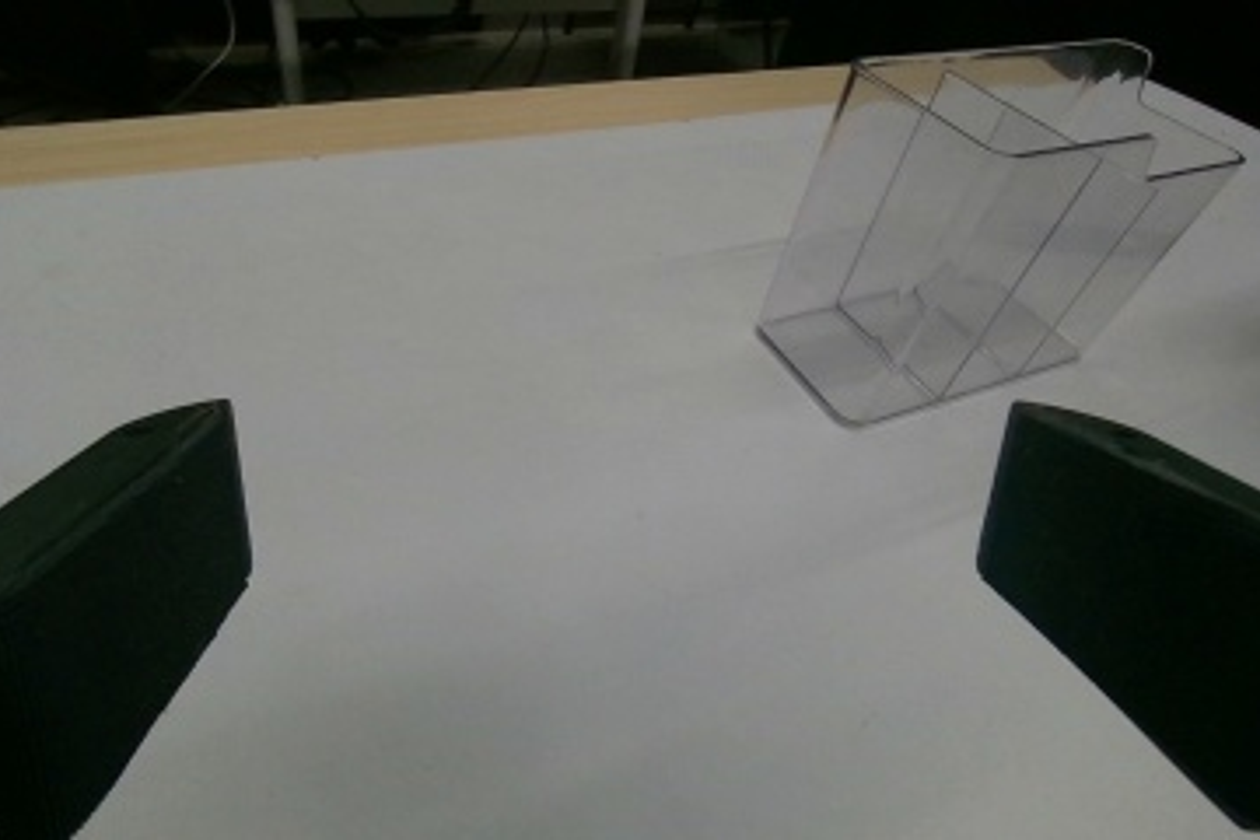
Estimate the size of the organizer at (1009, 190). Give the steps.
Actual size ≈ 15.8 cm
Edges: (810, 389), (1112, 44)
Size in the image = sqrt((1112 - 810)^2 + (389 - 44)^2) = 459 px
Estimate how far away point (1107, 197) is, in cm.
21.8
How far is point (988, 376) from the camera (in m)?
0.28
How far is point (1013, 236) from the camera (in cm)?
21.4
